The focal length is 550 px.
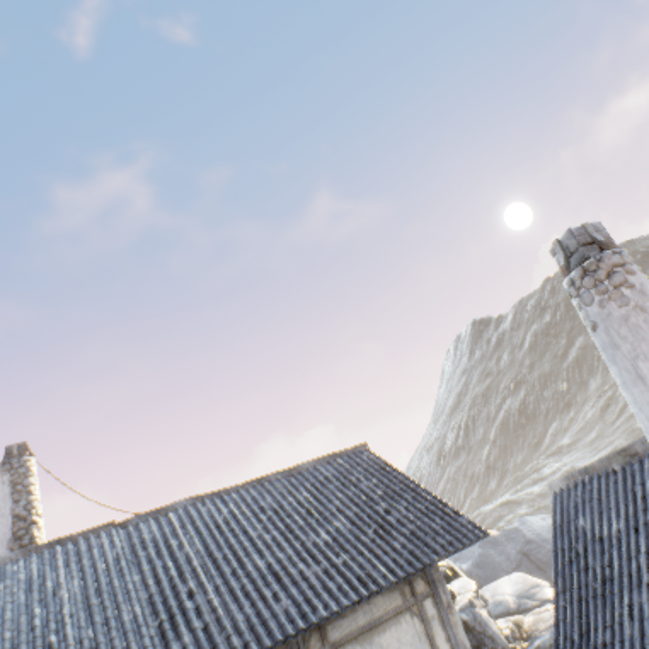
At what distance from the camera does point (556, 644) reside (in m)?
8.54

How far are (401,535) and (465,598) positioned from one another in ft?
17.9

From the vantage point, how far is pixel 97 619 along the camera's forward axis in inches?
393

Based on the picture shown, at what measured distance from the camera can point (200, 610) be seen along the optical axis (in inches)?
392

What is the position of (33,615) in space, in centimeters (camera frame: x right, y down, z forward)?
(-439, 440, 1024)

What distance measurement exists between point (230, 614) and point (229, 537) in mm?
1997

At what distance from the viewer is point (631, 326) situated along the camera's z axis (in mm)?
4768

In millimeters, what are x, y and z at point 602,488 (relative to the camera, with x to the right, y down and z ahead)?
(4575, 2622, 8819)

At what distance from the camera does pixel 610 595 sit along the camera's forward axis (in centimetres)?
782

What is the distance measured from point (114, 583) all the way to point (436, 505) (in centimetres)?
604

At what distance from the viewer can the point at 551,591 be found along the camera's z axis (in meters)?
25.8

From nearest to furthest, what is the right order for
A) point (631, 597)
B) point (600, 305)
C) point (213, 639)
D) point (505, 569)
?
point (600, 305)
point (631, 597)
point (213, 639)
point (505, 569)

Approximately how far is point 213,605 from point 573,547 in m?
5.86

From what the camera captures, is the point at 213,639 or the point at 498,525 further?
the point at 498,525

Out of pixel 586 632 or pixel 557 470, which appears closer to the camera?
pixel 586 632

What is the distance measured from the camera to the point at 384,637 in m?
10.2

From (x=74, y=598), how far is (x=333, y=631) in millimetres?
4276

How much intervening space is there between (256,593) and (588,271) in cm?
795

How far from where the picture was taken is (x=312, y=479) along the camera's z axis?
13737 mm

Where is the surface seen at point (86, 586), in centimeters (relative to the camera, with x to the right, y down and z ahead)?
(-384, 425, 1078)

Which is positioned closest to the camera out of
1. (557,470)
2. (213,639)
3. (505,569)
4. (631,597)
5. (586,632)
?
(631,597)

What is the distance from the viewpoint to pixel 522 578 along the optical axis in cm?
2859

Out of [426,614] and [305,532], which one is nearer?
[426,614]
